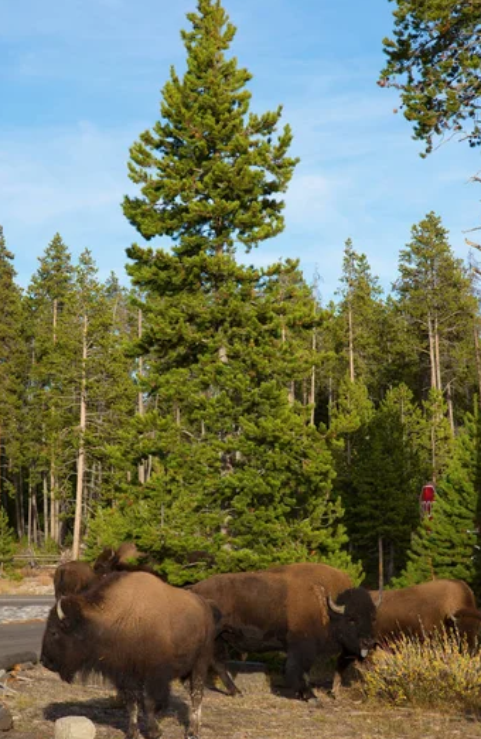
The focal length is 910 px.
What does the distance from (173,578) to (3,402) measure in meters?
40.4

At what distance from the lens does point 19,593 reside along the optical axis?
134 feet

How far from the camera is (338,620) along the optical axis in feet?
48.7

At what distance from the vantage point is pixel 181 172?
22.3 m

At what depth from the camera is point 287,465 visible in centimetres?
2117

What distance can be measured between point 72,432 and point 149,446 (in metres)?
32.0

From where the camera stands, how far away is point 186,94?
22.6 m

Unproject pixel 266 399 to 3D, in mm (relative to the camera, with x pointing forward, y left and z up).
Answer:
(21068, -605, -703)

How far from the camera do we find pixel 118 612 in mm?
10532

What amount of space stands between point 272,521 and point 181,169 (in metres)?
8.79

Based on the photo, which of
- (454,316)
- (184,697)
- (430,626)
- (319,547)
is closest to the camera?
(184,697)

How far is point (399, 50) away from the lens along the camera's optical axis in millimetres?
18915

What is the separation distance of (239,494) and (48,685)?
734 cm

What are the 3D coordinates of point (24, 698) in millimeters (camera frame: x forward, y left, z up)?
(12918, 3053, -4655)

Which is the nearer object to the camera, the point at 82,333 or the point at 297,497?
the point at 297,497

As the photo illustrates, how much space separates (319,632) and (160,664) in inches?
198

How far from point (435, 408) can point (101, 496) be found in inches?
845

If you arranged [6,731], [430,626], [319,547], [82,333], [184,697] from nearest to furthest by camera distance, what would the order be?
[6,731]
[184,697]
[430,626]
[319,547]
[82,333]

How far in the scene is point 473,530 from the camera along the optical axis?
26535 mm

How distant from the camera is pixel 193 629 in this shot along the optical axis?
35.6ft

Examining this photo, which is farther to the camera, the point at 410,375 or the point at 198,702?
the point at 410,375

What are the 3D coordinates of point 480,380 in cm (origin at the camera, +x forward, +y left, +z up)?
(5877, -1547, -68)
